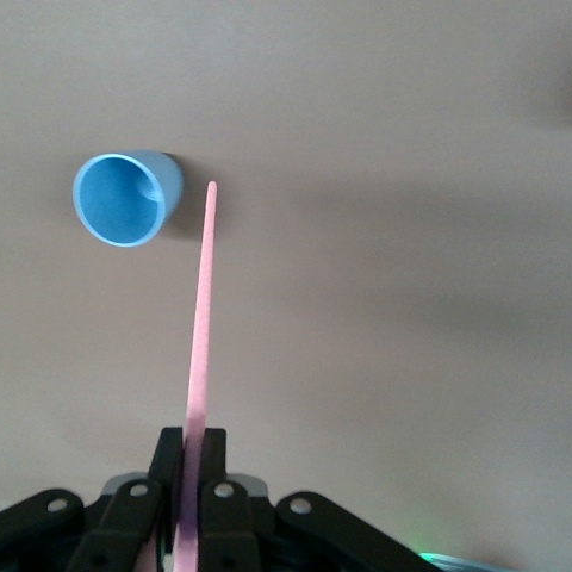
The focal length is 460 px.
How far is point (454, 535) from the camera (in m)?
0.606
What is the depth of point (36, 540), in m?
0.099
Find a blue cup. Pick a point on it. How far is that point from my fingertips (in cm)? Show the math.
Where the fingertips would meet: at (195, 455), depth ≈ 16.4 cm
Blue cup: at (129, 191), depth ≈ 47.2 cm
Ahead = object depth - fingertip depth = 47.2 - 16.4 = 30.8 cm
Right of the fingertips ≈ -8.8 cm
Down from the fingertips ≈ -15.9 cm
Straight-line distance = sqrt(ahead^2 + right^2 + down^2) = sqrt(30.8^2 + (-8.8)^2 + (-15.9)^2) = 35.8 cm
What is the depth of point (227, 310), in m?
0.530
